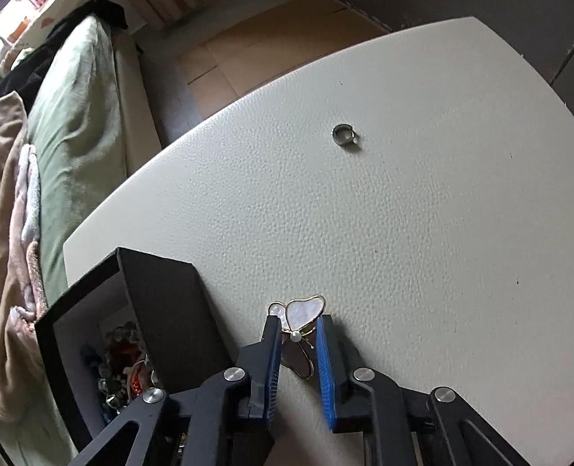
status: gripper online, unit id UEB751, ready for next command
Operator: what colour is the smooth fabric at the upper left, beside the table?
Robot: it's a pale green.
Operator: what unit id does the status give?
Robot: the unit id is UEB751.
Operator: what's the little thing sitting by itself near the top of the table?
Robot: a small metal ring
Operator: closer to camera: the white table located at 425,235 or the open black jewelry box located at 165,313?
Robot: open black jewelry box
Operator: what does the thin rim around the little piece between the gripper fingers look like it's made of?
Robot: it looks like gold-coloured metal.
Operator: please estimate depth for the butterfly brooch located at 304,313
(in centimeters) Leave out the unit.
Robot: 12.2
